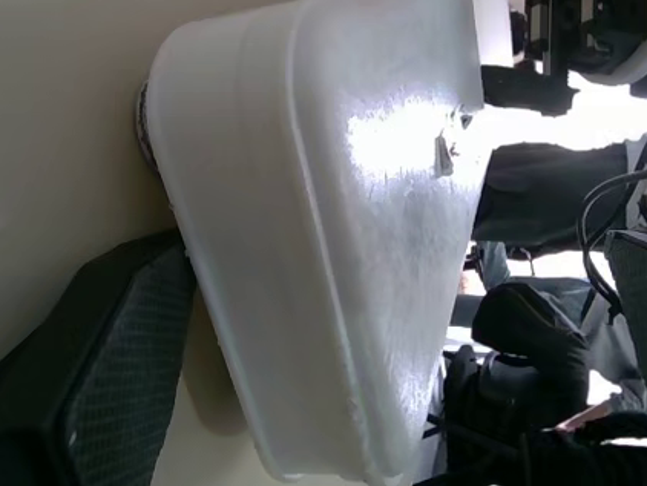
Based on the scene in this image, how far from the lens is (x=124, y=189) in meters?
0.095

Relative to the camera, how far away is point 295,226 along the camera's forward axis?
0.078m

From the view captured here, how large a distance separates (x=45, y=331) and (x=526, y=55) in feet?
0.899

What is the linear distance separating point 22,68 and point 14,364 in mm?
39

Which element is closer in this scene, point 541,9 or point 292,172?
point 292,172

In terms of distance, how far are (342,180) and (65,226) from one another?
40 millimetres

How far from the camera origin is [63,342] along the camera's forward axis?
66 millimetres

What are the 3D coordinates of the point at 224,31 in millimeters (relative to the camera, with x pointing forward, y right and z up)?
(77, -13, 27)

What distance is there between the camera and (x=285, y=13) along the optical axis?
7.6cm

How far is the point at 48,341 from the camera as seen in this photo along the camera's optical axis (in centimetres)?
6.6

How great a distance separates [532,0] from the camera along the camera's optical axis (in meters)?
0.281

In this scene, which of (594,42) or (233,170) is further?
(594,42)

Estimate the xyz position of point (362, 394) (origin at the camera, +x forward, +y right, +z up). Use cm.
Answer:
(8.9, 0.6, -2.2)

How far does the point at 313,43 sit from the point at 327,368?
4.5 cm

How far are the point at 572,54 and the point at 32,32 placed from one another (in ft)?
0.806

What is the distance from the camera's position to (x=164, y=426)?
83 millimetres

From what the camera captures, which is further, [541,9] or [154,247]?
[541,9]

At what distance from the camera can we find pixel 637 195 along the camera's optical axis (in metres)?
0.407

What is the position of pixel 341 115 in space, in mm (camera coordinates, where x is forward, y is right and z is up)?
(76, 2, 16)

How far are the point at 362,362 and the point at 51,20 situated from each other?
0.209ft

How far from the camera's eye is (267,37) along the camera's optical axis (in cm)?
7.4
